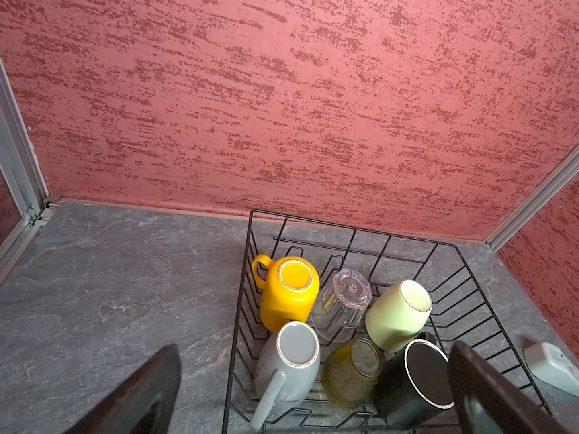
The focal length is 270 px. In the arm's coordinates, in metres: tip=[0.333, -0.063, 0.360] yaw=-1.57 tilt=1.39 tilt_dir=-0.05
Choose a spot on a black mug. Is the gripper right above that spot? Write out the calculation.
Black mug: at (411, 392)
Where the gripper would land: below the picture
Gap right in the picture ≈ 0.203 m
Gap up in the picture ≈ 0.090 m
Picture right, in the arm's axes = (cos(yaw), sin(yaw)) = (cos(-1.57), sin(-1.57)) = (0.001, -1.000)
Picture up, in the arm's axes = (-sin(yaw), cos(yaw)) = (1.000, 0.001)
Move = gap right · picture right + gap up · picture up = 0.203 · (0.001, -1.000) + 0.090 · (1.000, 0.001) = (0.090, -0.203) m
New position = tip + move = (0.333, -0.063) + (0.090, -0.203) = (0.423, -0.266) m
Length of the move = √(0.090² + (-0.203)²) = 0.222 m
Lined up (within 0.02 m)? 0.222 ≥ 0.02, so no
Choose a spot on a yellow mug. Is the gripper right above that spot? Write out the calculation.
Yellow mug: at (290, 284)
Where the gripper would land: below the picture
Gap right in the picture ≈ 0.035 m
Gap up in the picture ≈ 0.194 m
Picture right, in the arm's axes = (cos(yaw), sin(yaw)) = (cos(-1.57), sin(-1.57)) = (0.001, -1.000)
Picture up, in the arm's axes = (-sin(yaw), cos(yaw)) = (1.000, 0.001)
Move = gap right · picture right + gap up · picture up = 0.035 · (0.001, -1.000) + 0.194 · (1.000, 0.001) = (0.194, -0.035) m
New position = tip + move = (0.333, -0.063) + (0.194, -0.035) = (0.527, -0.098) m
Length of the move = √(0.194² + (-0.035)²) = 0.197 m
Lined up (within 0.02 m)? 0.197 ≥ 0.02, so no
